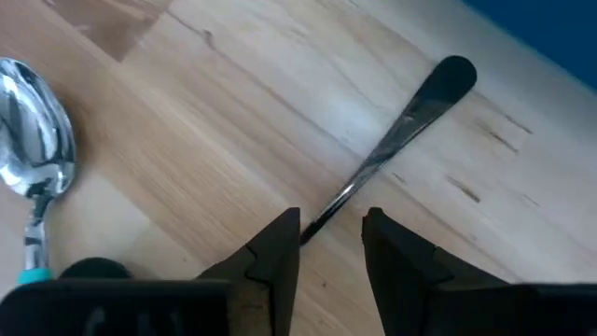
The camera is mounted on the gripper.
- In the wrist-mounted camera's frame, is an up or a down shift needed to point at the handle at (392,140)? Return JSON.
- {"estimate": "up"}
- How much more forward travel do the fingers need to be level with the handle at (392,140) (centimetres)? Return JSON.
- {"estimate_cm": 3.0}
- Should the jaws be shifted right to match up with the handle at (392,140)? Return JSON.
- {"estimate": true}
